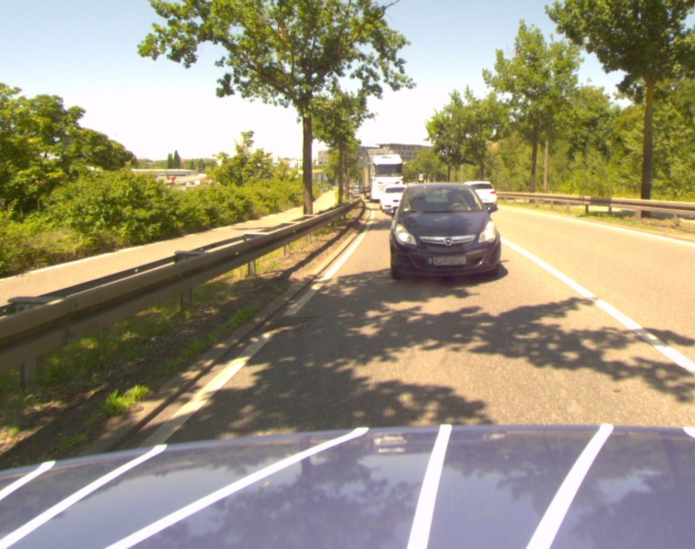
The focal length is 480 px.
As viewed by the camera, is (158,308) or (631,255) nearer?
(158,308)

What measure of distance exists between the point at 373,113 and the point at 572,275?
1250 inches

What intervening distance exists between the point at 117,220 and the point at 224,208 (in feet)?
18.0

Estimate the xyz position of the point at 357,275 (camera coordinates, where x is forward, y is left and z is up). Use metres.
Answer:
(8.97, -0.28, -0.01)

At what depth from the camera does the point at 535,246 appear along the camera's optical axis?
1057 centimetres

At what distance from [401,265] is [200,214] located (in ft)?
31.4

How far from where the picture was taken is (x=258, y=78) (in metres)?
12.8

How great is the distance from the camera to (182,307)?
4.99 metres

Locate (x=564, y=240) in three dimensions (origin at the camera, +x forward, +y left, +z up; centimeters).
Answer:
(1122, -550, 76)

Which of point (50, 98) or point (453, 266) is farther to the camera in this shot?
point (50, 98)

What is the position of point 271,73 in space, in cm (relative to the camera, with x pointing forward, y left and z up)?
(1265, 194, 533)

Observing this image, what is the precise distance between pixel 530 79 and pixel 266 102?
528 inches

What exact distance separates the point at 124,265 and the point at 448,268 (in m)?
6.37

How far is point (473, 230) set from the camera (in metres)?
7.07

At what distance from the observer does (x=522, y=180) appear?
45960mm

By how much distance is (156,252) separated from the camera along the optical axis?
37.8ft

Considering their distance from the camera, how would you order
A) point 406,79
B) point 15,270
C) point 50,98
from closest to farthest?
point 15,270 → point 406,79 → point 50,98

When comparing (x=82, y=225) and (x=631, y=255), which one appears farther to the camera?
(x=82, y=225)

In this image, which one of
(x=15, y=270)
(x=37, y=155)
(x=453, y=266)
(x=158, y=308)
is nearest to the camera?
(x=158, y=308)

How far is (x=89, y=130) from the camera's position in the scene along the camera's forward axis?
18747 millimetres

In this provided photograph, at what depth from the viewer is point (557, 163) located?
48074 millimetres

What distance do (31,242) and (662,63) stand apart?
1602 centimetres

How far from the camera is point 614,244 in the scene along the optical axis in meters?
10.2
